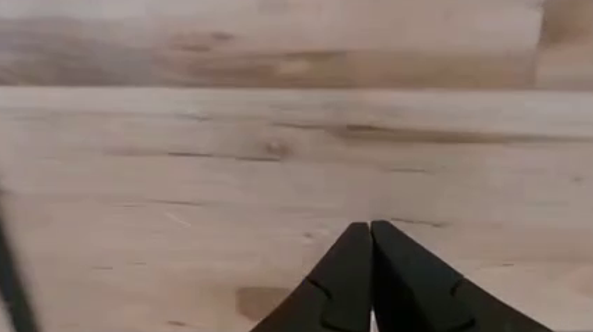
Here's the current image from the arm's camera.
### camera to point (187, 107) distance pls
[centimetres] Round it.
11 cm

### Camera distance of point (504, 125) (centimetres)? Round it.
10 cm

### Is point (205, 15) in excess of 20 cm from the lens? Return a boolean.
False

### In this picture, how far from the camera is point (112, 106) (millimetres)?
117 mm

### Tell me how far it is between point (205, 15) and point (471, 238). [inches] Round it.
3 in

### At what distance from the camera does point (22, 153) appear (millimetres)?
128 mm

